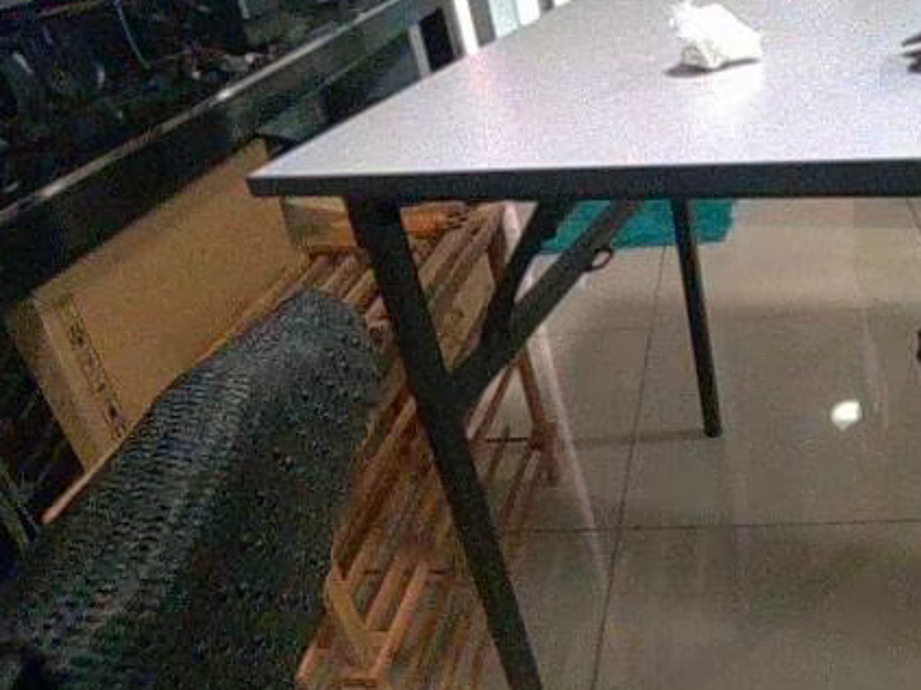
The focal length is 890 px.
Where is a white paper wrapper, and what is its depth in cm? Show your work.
Position in the image: (717, 40)
Opposite edges: (679, 39), (745, 24)
Span in pixels = sqrt((745 - 679)^2 + (39 - 24)^2) = 68 px
True span: about 4.9 cm
Distance from the camera = focal length * true span / span in pixels = 890 * 4.9 / 68 = 64.1 cm
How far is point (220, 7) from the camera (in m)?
1.14
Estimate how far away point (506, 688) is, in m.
1.01
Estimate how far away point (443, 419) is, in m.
0.72
